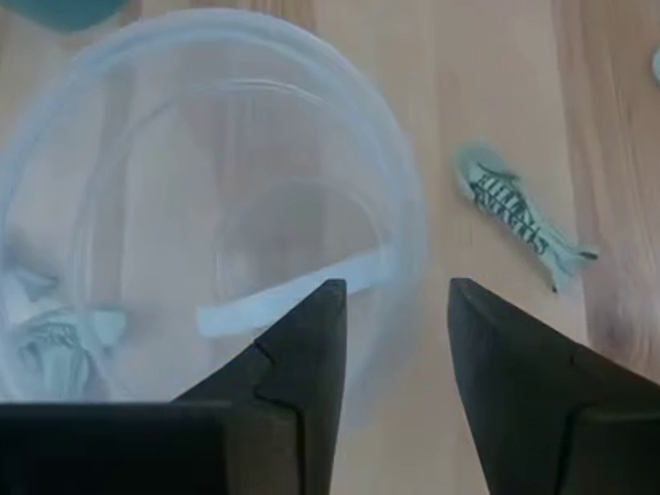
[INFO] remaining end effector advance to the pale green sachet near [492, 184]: 2.8 inches
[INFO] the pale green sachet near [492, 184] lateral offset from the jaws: right 1.5 inches
